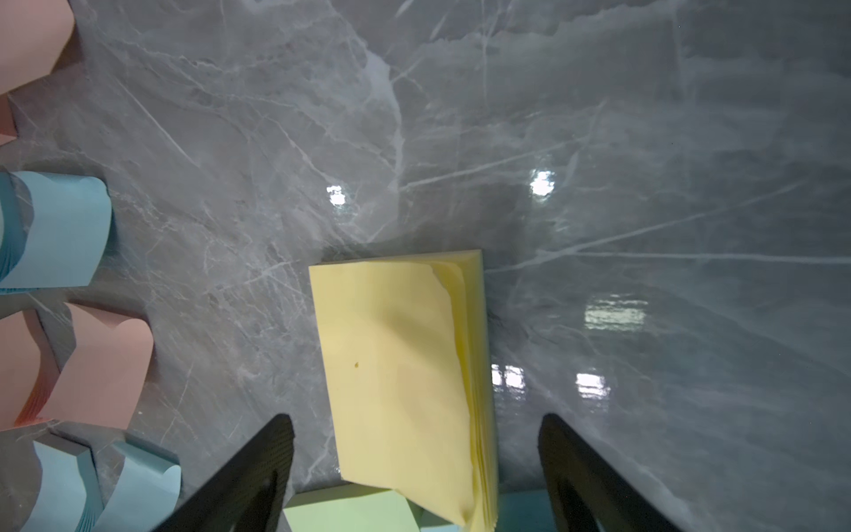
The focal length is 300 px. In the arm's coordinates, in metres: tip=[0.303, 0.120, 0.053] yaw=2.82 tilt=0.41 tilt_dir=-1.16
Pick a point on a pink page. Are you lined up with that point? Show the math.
Pink page: pixel (102, 379)
Spot straight below the gripper: (433, 392)
Gap right in the image: about -0.220 m
Gap up in the image: about -0.039 m (measured parallel to the ground, though from here the point appears above the landing spot)
Image right, in the arm's axes = (cos(yaw), sin(yaw)) = (cos(2.82), sin(2.82)) = (-0.949, 0.316)
Image up, in the arm's axes = (-sin(yaw), cos(yaw)) = (-0.316, -0.949)
Move = gap right * image right + gap up * image up = -0.220 * (-0.949, 0.316) + (-0.039) * (-0.316, -0.949) = (0.221, -0.033) m
New position = tip + move = (0.303, 0.120) + (0.221, -0.033) = (0.524, 0.087) m
Length of the move = sqrt(0.221^2 + (-0.033)^2) = 0.223 m
Lined up (within 0.02 m)? 0.223 >= 0.02, so no
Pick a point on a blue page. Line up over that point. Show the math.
Blue page: pixel (143, 499)
Spot straight below the gripper: (433, 392)
Gap right in the image: about -0.206 m
Gap up in the image: about -0.122 m
Image right, in the arm's axes = (cos(yaw), sin(yaw)) = (cos(2.82), sin(2.82)) = (-0.949, 0.316)
Image up, in the arm's axes = (-sin(yaw), cos(yaw)) = (-0.316, -0.949)
Move = gap right * image right + gap up * image up = -0.206 * (-0.949, 0.316) + (-0.122) * (-0.316, -0.949) = (0.234, 0.051) m
New position = tip + move = (0.303, 0.120) + (0.234, 0.051) = (0.537, 0.171) m
Length of the move = sqrt(0.234^2 + 0.051^2) = 0.239 m
Already lined up (within 0.02 m)? 0.239 >= 0.02, so no
